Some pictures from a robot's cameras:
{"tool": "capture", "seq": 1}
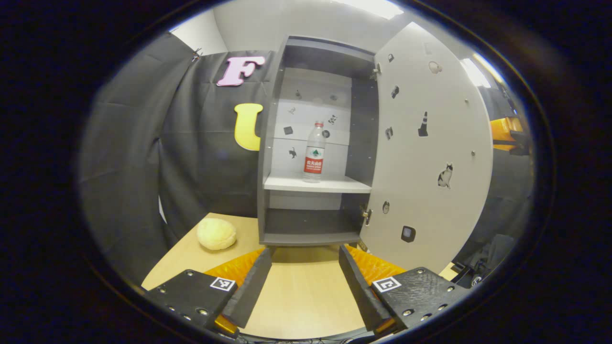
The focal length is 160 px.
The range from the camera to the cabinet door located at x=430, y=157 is 24.7 cm.
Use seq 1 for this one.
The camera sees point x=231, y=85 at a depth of 74.8 cm.
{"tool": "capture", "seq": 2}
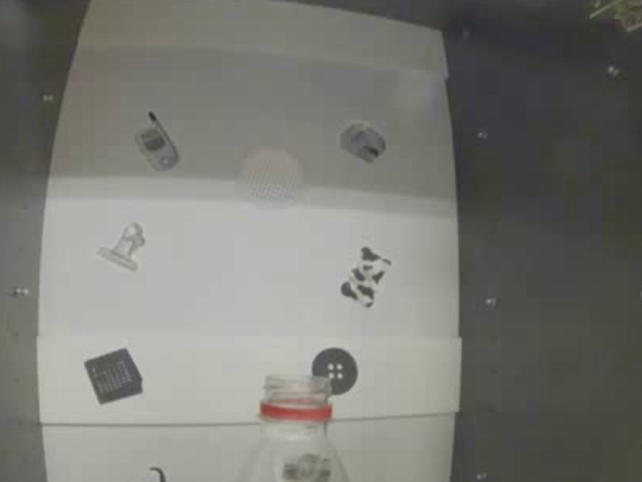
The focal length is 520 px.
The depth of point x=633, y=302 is 25.7 cm.
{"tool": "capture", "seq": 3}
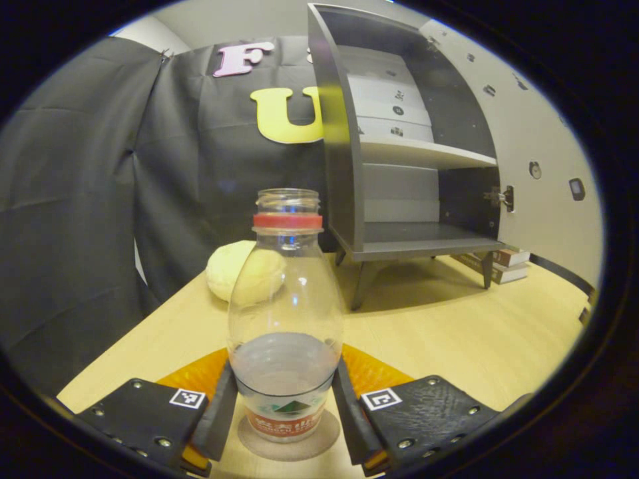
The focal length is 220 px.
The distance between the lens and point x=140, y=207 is 59.5 cm.
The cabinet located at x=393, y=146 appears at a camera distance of 32.8 cm.
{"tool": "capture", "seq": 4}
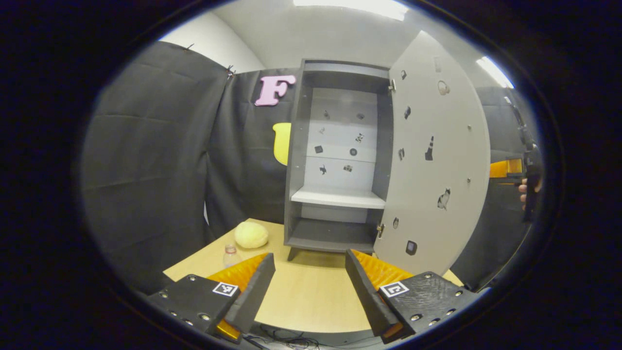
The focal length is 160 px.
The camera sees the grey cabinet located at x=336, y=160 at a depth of 81.0 cm.
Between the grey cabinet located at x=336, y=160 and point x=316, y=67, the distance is 53.6 cm.
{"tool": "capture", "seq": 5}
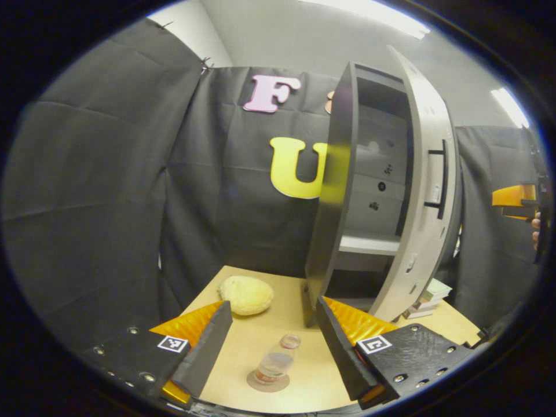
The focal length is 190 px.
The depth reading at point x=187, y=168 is 84.0 cm.
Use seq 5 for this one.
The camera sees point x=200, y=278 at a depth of 87.7 cm.
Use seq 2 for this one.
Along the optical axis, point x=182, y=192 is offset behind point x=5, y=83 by 16.5 cm.
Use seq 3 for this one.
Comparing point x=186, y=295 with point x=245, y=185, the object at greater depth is point x=245, y=185.
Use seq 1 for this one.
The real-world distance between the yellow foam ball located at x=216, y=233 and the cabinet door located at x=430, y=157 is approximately 73.8 cm.
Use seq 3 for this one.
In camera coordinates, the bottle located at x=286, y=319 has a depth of 8.3 cm.
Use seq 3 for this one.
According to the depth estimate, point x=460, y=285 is 47.7 cm from the camera.
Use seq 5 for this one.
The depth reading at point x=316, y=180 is 86.9 cm.
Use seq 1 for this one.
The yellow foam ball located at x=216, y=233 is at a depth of 49.1 cm.
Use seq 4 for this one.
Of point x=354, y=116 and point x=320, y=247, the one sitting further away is point x=354, y=116.
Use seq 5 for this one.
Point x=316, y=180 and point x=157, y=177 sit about 78.9 cm from each other.
